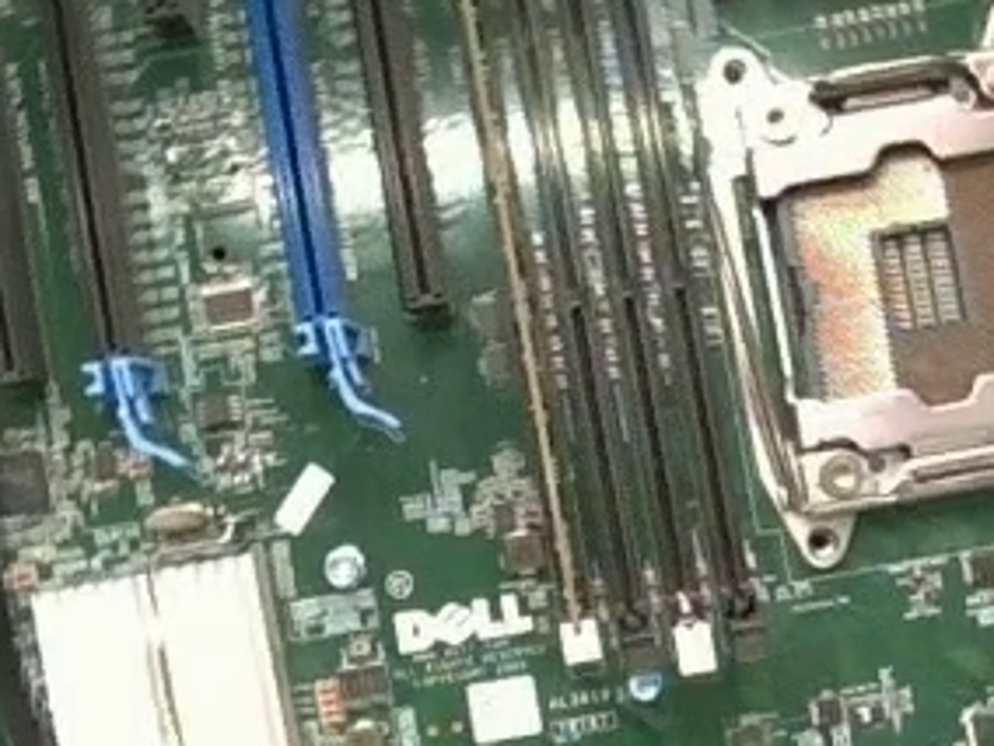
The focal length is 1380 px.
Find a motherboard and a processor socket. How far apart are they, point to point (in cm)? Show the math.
Motherboard: at (663, 341), depth: about 27.1 cm
Processor socket: at (911, 222), depth: about 26.9 cm
Difference in the image plane: about 5.4 cm
Depth difference = 27.1 - 26.9 = 0.2 cm
Total distance = sqrt(difference in the image plane^2 + depth difference^2) = sqrt(5.4^2 + 0.2^2) = 5.4 cm
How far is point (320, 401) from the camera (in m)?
0.273
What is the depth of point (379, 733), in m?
0.269
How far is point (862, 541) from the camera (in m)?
0.271
